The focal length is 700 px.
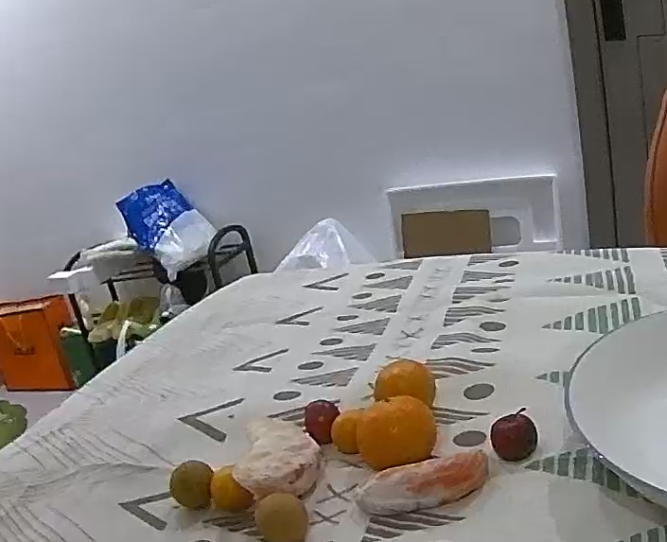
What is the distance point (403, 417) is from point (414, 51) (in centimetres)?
161.1

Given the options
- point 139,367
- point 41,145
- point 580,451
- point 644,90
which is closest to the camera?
point 580,451

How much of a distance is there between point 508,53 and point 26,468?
1587mm

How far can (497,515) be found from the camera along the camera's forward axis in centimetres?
31.1

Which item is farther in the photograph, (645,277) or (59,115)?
(59,115)

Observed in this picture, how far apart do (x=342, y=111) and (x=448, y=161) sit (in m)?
0.33

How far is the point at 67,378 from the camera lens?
253.8 cm

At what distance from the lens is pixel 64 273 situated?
2200 millimetres

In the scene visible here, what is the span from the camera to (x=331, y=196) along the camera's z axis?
6.732 ft

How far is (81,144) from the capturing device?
2.32 meters

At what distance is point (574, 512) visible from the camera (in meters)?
0.30

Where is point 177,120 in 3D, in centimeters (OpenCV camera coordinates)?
(-49.4, -48.2, 216.0)

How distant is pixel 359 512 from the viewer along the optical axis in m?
0.34

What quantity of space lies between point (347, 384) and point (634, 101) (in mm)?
1480

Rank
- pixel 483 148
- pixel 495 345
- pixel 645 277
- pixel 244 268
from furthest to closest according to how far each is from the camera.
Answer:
pixel 244 268 > pixel 483 148 > pixel 645 277 > pixel 495 345

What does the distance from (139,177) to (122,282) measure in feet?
1.14

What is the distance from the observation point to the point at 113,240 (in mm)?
2406

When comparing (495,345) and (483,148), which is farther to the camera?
(483,148)

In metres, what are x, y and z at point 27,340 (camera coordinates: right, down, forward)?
(-1.192, 0.218, 2.559)

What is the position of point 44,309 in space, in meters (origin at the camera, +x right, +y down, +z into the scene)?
(-1.074, 0.103, 2.472)

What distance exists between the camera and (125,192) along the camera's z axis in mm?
2325

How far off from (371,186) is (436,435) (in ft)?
5.38

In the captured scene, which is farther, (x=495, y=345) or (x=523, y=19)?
(x=523, y=19)
